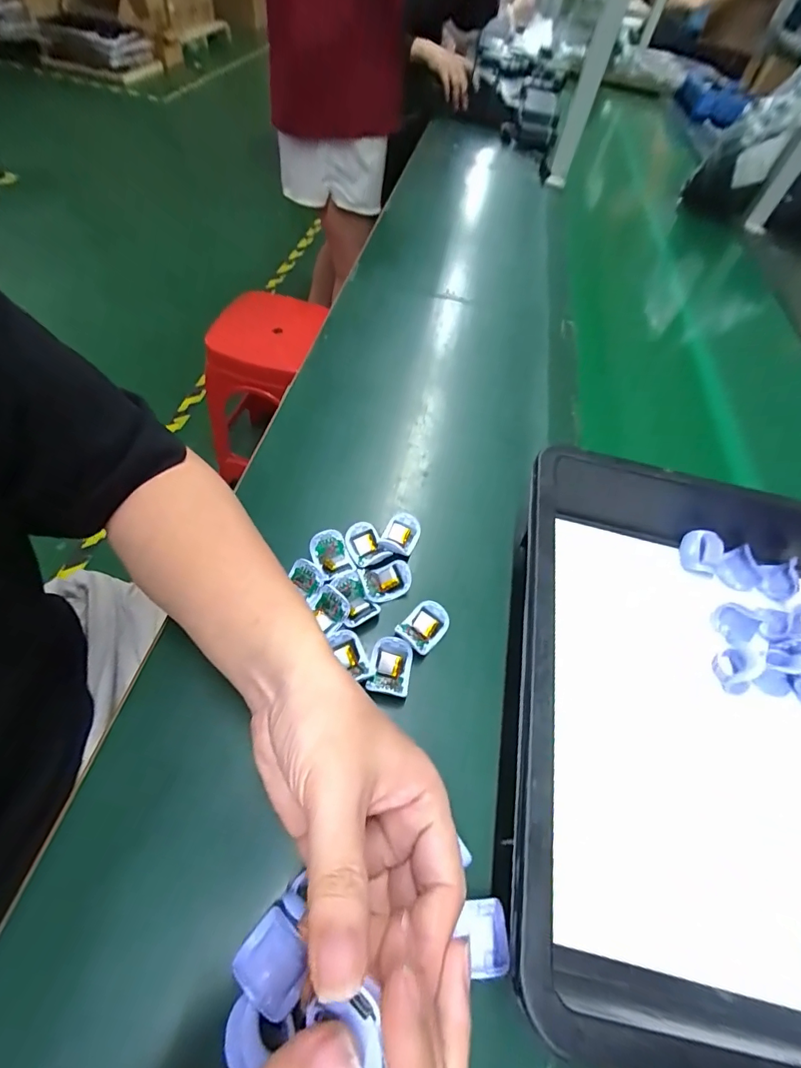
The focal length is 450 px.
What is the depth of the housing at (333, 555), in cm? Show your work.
Opposite edges: (320, 531), (335, 576)
Real size ≈ 4.0 cm
Size in pixels = √((335 − 320)² + (576 − 531)²) = 47 px
Depth = focal length × real size ÷ size in pixels = 450 × 4.0 ÷ 47 = 38.3 cm
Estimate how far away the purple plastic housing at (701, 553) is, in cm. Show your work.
Opposite edges: (702, 529), (702, 575)
Real size ≈ 4.2 cm
Size in pixels = 575 − 529 = 46 px
Depth = focal length × real size ÷ size in pixels = 450 × 4.2 ÷ 46 = 41.1 cm
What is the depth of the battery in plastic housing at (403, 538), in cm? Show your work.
Opposite edges: (413, 515), (392, 552)
Real size ≈ 3.8 cm
Size in pixels = √((413 − 392)² + (552 − 515)²) = 43 px
Depth = focal length × real size ÷ size in pixels = 450 × 3.8 ÷ 43 = 39.8 cm
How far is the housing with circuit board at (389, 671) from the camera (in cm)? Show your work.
Opposite edges: (396, 637), (384, 695)
Real size ≈ 4.4 cm
Size in pixels = √((396 − 384)² + (695 − 637)²) = 59 px
Depth = focal length × real size ÷ size in pixels = 450 × 4.4 ÷ 59 = 33.6 cm
